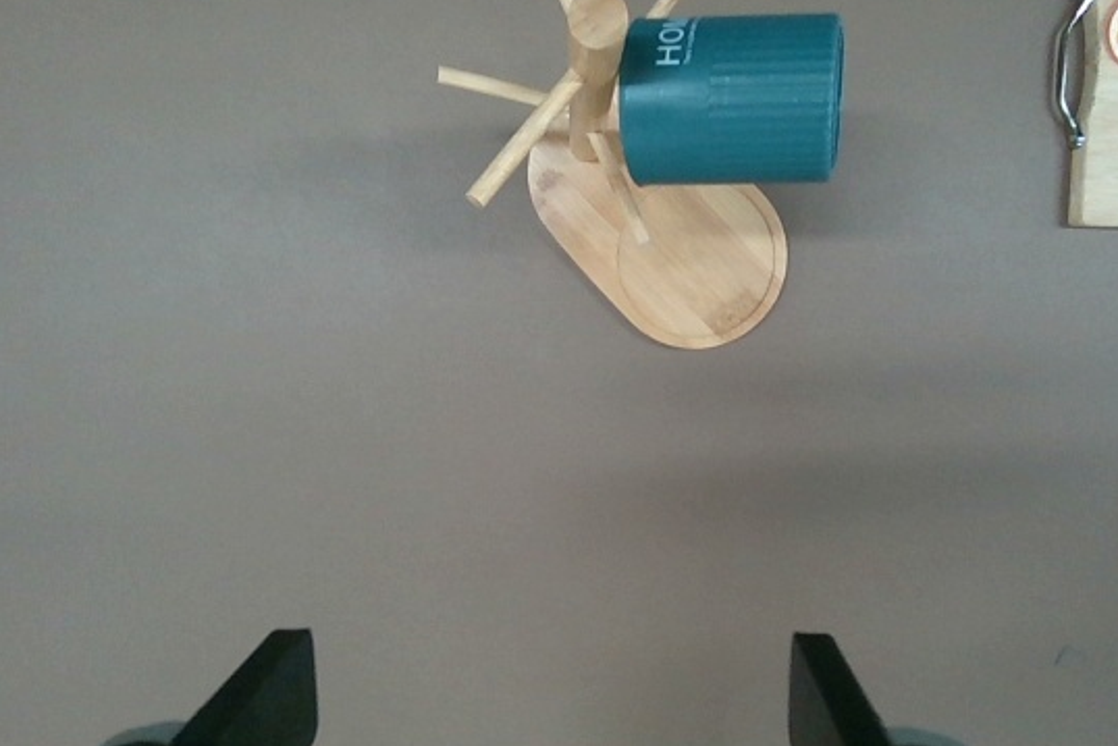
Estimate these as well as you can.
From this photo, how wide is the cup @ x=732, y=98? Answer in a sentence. The physical width of the cup @ x=732, y=98 comes out to 9.9 centimetres.
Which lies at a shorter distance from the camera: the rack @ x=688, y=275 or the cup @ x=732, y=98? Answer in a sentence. Out of the rack @ x=688, y=275 and the cup @ x=732, y=98, closest to the camera is the cup.
